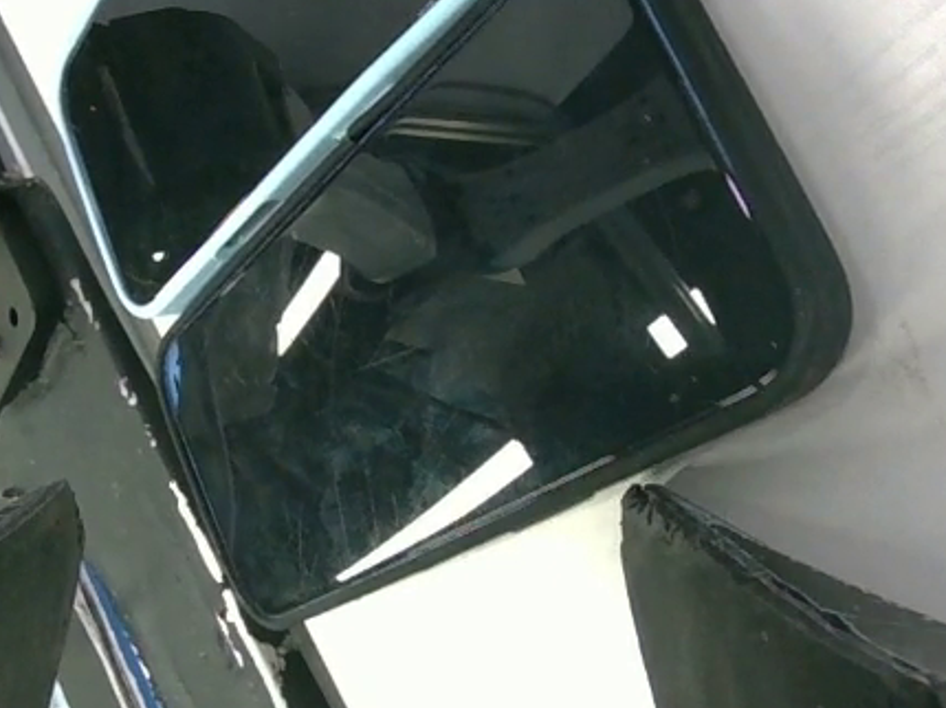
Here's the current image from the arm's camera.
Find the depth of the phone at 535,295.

14.8 centimeters

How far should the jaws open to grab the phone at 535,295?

7.5 centimeters

